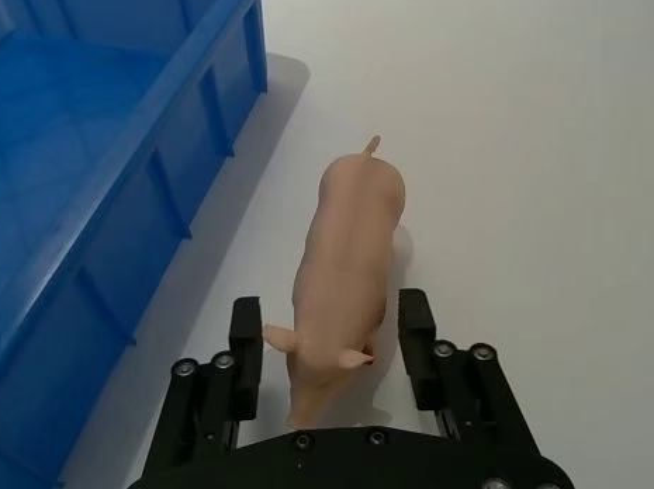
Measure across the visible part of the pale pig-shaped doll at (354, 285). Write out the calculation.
Actual size: about 2.7 cm
Edge pixels: (297, 273), (387, 292)
Size in the image = sqrt((387 - 297)^2 + (292 - 273)^2) = 92 px
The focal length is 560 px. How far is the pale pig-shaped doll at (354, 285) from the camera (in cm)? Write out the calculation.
Depth = focal length * actual size / size in the image = 560 * 2.7 / 92 = 16.4 cm
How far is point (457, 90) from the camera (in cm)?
28.3
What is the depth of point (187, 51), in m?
0.193
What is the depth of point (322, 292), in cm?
15.8
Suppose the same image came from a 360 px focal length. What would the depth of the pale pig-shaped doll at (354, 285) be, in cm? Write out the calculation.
Depth = focal length * actual size / size in the image = 360 * 2.7 / 92 = 10.6 cm
